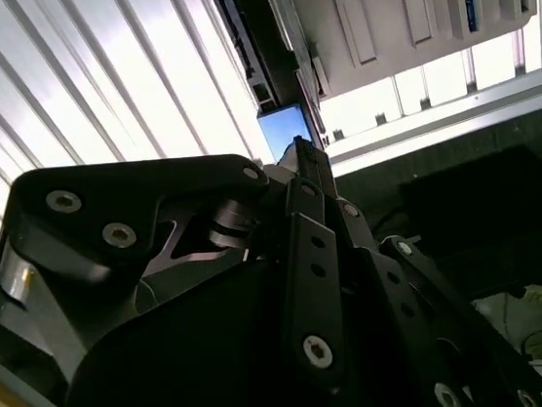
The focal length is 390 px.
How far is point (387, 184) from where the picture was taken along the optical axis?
1.303 meters

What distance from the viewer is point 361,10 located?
0.899 feet

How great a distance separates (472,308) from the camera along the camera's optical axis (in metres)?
0.103

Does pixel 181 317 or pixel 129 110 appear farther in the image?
pixel 129 110

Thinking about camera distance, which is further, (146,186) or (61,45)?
(61,45)

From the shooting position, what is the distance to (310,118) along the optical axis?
0.579 feet

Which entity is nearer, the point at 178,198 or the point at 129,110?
the point at 178,198

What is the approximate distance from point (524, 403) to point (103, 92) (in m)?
0.349

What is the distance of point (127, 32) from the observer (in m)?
0.303

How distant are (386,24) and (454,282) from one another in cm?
94.4

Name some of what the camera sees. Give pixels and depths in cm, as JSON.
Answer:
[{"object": "disk", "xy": [285, 129], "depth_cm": 17.7}]

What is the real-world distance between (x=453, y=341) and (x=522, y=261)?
43.20 inches

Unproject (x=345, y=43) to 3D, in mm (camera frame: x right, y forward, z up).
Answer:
(58, 293, 124)

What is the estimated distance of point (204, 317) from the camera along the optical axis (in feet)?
0.230

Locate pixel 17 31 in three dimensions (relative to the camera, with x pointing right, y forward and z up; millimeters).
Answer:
(-203, 304, 137)

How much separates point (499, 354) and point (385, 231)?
1.369 metres

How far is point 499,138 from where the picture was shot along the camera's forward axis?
1186 millimetres

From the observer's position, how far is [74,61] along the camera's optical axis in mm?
317
